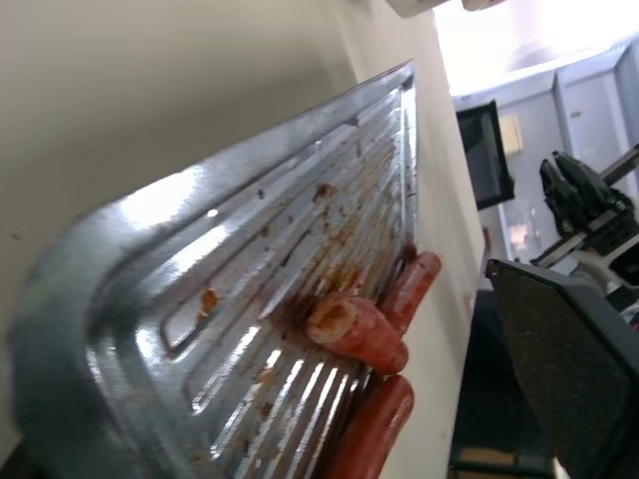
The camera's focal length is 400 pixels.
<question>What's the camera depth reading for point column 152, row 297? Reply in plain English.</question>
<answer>The camera sees point column 152, row 297 at a depth of 0.079 m.</answer>
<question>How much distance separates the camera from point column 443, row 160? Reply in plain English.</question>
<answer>The camera depth at point column 443, row 160 is 0.383 m.</answer>
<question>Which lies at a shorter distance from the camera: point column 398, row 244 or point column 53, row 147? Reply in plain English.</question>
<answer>In the depth comparison of point column 398, row 244 and point column 53, row 147, the closer one is point column 53, row 147.</answer>
